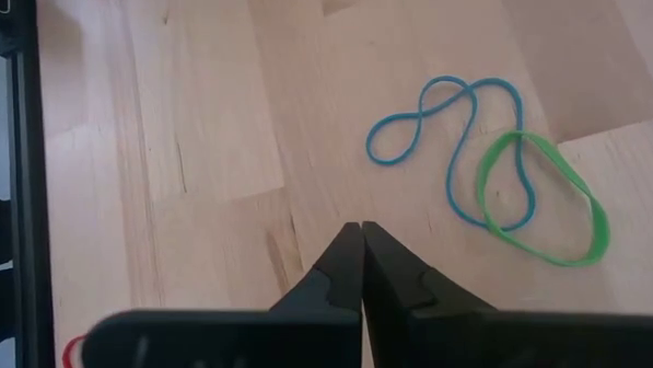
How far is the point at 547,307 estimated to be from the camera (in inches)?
6.49

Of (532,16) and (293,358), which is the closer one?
(293,358)

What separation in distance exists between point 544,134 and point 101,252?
27.8 cm

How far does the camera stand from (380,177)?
195 mm

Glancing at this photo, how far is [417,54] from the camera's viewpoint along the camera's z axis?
201 mm

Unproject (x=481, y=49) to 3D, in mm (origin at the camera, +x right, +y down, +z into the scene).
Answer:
(83, -72, 192)

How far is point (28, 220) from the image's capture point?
0.844 feet

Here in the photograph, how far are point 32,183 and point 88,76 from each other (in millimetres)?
91

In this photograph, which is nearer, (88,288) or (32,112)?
(88,288)

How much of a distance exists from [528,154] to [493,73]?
4.6cm

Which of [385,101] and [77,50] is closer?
[385,101]

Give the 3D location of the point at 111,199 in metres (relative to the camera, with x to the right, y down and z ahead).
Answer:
(-0.149, 0.011, 0.243)

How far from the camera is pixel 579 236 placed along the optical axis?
166 millimetres

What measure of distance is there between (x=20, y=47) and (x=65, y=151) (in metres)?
0.107

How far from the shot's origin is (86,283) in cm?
23.7

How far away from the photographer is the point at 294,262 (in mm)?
200

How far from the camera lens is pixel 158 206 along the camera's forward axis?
23.1 cm

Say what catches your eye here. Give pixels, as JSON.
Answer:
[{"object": "green band", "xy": [543, 199]}, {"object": "blue band", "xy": [474, 111]}]
